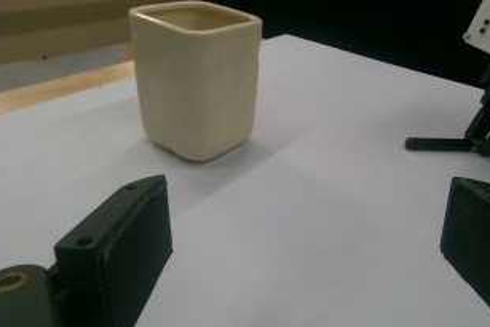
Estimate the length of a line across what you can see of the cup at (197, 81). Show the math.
Real span ≈ 9.7 cm
Endpoints: (136, 81), (257, 81)
Span in pixels = 257 - 136 = 121 px
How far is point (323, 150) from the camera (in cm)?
33.7
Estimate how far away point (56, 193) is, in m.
0.25
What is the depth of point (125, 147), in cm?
30.7
